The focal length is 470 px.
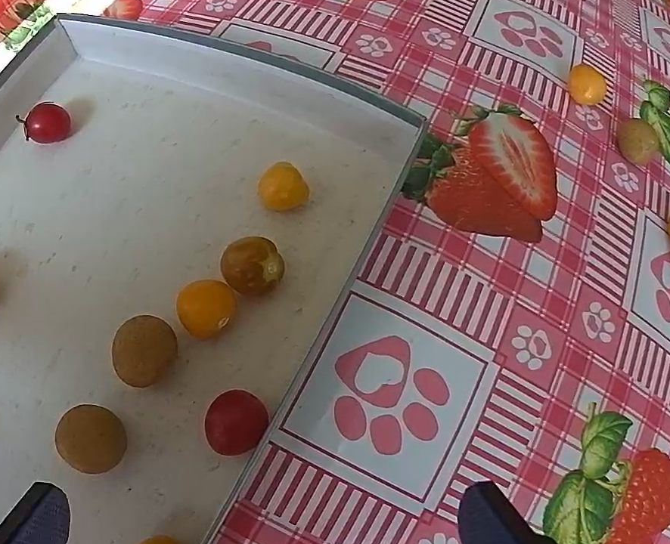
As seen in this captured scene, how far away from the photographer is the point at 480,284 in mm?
192

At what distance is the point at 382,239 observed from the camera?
0.197 metres

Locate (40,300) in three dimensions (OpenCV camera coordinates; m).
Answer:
(-0.127, 0.008, 0.173)

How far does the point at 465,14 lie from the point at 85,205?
246 mm

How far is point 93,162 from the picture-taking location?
0.199 metres

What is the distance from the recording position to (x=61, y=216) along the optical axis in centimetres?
18.8

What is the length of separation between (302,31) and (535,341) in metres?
0.199

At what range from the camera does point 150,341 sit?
152 mm

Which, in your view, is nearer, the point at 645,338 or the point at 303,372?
the point at 303,372

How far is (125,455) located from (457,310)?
0.145 metres

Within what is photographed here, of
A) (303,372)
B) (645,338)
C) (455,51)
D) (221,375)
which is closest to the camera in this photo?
(303,372)

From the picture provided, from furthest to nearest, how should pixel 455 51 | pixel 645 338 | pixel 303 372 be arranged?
pixel 455 51 → pixel 645 338 → pixel 303 372

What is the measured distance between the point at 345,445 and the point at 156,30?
20.5 cm

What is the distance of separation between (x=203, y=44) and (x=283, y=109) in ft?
0.161

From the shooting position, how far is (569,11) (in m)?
0.270

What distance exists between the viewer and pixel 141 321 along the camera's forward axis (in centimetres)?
15.4

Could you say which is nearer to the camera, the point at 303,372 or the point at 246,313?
the point at 303,372

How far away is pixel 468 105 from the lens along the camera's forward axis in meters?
0.226

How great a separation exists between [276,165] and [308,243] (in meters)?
0.035

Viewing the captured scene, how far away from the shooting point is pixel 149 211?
191 mm

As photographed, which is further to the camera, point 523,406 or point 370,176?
point 370,176

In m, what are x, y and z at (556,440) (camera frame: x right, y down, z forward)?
(0.096, 0.065, 0.171)

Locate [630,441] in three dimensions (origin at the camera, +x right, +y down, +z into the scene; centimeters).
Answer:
(13.9, 6.8, 17.2)
